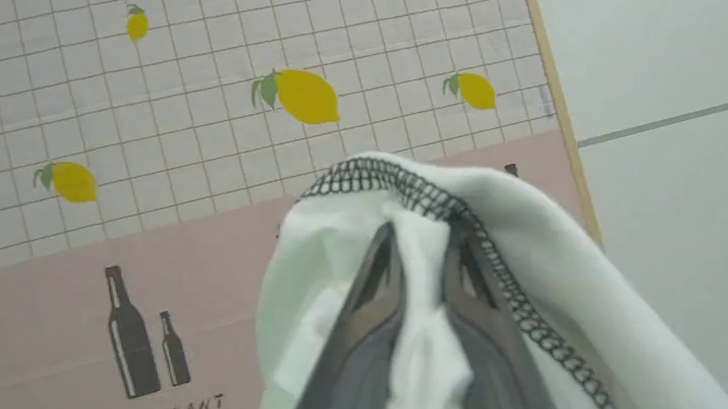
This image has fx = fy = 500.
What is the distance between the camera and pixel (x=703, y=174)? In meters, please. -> 0.952 meters.
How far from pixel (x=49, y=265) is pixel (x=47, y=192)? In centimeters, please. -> 10.1 centimeters.
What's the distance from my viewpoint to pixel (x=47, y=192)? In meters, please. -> 0.727 meters.
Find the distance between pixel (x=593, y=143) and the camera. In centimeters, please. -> 93.8 centimeters.
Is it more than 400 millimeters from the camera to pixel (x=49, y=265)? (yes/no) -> Yes.
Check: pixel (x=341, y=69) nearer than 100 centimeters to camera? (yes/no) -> Yes.
